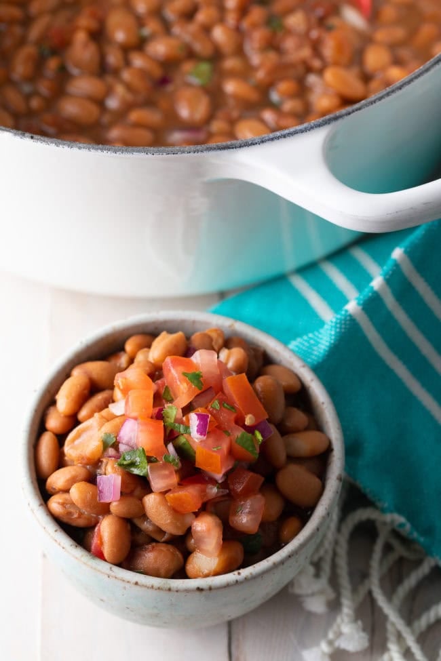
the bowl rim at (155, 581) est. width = 0.106 m
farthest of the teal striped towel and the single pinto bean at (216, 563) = the teal striped towel
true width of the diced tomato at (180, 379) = 0.012 m
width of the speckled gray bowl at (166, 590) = 0.101 m
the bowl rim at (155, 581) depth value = 0.433 m
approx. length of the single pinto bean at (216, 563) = 0.019 m
